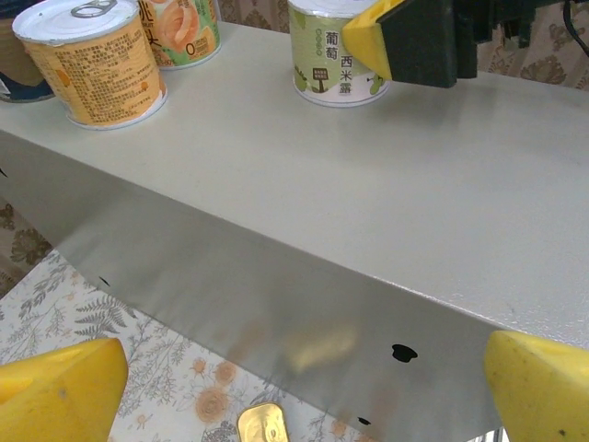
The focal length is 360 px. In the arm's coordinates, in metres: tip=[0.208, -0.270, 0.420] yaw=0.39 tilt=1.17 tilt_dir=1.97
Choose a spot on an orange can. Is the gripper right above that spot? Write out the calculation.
Orange can: pixel (88, 48)
Where the gripper would land: (311, 407)
Offset right in the picture: about -0.123 m
Offset up in the picture: about 0.180 m
Picture right, in the arm's axes = (cos(yaw), sin(yaw)) = (cos(0.39), sin(0.39)) = (0.925, 0.380)
Picture up, in the arm's axes = (-sin(yaw), cos(yaw)) = (-0.380, 0.925)
Move = offset right * picture right + offset up * picture up = -0.123 * (0.925, 0.380) + 0.180 * (-0.380, 0.925) = (-0.182, 0.120) m
Goal = tip + move = (0.208, -0.270) + (-0.182, 0.120) = (0.026, -0.150) m
Distance to move = sqrt((-0.182)^2 + 0.120^2) = 0.218 m
Lined up (within 0.02 m)? 0.218 >= 0.02, so no
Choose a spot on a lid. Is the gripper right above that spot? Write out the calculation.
Lid: pixel (53, 22)
Where the gripper would land: (311, 407)
Offset right in the picture: about -0.151 m
Offset up in the picture: about 0.205 m
Picture right, in the arm's axes = (cos(yaw), sin(yaw)) = (cos(0.39), sin(0.39)) = (0.925, 0.380)
Picture up, in the arm's axes = (-sin(yaw), cos(yaw)) = (-0.380, 0.925)
Move = offset right * picture right + offset up * picture up = -0.151 * (0.925, 0.380) + 0.205 * (-0.380, 0.925) = (-0.218, 0.132) m
Goal = tip + move = (0.208, -0.270) + (-0.218, 0.132) = (-0.010, -0.138) m
Distance to move = sqrt((-0.218)^2 + 0.132^2) = 0.255 m
Lined up (within 0.02 m)? 0.255 >= 0.02, so no
